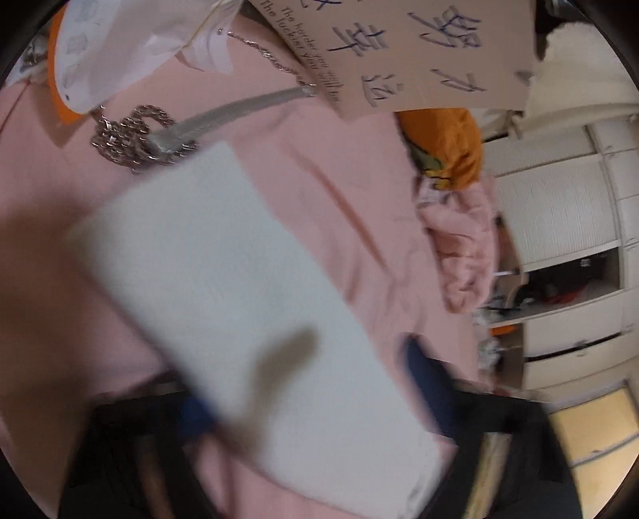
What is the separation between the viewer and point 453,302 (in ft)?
1.868

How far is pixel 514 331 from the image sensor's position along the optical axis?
4.657ft

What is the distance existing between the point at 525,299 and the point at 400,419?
182.1 centimetres

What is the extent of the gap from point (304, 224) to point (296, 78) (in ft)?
0.500

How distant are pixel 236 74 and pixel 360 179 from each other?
5.78 inches

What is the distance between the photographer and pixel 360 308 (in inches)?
7.01

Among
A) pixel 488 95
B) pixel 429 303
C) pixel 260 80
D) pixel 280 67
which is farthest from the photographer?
pixel 429 303

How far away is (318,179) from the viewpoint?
6.35 inches

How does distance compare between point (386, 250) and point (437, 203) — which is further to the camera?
point (437, 203)

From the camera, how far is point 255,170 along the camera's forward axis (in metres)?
0.114

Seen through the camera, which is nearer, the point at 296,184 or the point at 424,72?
the point at 296,184

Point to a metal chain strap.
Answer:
[132,135]

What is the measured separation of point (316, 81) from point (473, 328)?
4.095 ft

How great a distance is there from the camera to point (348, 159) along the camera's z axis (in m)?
0.210

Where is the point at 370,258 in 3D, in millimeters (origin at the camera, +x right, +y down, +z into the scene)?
(43, -12, 204)

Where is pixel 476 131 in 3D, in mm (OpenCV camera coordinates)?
(444, -398, 510)

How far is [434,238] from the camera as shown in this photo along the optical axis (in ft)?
1.776

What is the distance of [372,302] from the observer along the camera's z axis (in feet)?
0.638
